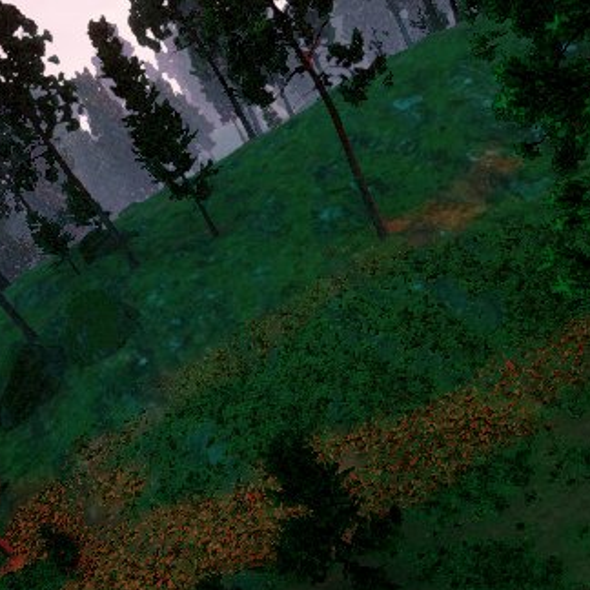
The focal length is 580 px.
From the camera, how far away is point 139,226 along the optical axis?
58.9 metres

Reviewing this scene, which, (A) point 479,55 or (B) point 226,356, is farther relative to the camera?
(B) point 226,356

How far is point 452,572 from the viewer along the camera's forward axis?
21.6 metres

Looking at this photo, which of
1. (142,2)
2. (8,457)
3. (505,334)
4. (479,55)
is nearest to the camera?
(479,55)

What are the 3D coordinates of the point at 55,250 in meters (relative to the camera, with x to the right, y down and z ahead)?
(-21.19, -3.47, 54.54)

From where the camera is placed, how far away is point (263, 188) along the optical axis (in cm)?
5425

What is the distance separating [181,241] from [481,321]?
2818cm

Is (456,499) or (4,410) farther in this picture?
(4,410)

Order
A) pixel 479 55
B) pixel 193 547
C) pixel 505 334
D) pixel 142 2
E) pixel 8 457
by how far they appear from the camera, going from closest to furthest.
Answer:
pixel 479 55 → pixel 193 547 → pixel 505 334 → pixel 8 457 → pixel 142 2

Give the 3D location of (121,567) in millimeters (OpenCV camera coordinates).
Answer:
(-9048, 14122, 28536)

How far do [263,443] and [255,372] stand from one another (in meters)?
5.88

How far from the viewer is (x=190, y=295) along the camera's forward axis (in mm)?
44529

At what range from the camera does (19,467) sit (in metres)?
38.1

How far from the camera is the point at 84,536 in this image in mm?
31005

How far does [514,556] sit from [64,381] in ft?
110

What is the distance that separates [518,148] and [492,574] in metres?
15.6

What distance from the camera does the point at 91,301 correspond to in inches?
1740

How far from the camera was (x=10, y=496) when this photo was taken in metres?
36.2

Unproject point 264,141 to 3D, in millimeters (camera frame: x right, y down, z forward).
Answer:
(-2828, -14615, 62091)

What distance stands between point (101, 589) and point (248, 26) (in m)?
29.9

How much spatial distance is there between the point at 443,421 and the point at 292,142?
37.0 m

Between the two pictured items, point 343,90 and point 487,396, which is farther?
point 343,90

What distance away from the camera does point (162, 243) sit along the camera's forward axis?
173 feet
